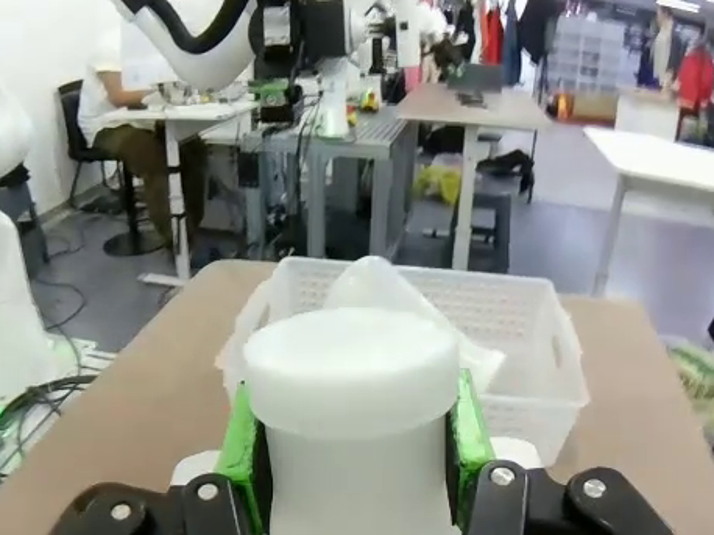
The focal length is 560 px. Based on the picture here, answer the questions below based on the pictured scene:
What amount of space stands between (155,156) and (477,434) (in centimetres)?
263.7

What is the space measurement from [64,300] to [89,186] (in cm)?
158.2

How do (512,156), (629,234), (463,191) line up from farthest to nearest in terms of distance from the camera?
(512,156), (629,234), (463,191)

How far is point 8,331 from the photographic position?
0.630 metres

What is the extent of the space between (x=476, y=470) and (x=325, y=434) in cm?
3.2

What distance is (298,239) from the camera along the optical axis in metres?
2.434

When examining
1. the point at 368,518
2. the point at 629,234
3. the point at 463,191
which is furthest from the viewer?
the point at 629,234

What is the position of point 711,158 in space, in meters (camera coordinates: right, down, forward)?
(1.228, -0.385, 1.662)

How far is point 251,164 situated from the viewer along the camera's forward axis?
7.295 feet

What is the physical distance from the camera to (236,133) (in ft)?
7.377

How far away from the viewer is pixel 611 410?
481 mm

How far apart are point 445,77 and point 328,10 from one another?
2609 mm

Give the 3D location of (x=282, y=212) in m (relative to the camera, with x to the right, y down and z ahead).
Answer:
(-0.321, -0.237, 2.427)

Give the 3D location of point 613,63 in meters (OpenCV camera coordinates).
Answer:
(2.751, -2.204, 5.362)

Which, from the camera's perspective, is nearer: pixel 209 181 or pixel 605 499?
pixel 605 499

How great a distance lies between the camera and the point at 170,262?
281.1 cm

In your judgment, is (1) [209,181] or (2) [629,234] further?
(2) [629,234]

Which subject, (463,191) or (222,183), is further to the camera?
(222,183)

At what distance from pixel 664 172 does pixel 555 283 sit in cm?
137.6

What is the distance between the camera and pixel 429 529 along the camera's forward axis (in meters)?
0.120

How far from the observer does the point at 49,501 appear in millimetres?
361

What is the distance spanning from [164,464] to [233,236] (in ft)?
8.727

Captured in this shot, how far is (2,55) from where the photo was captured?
8.659ft
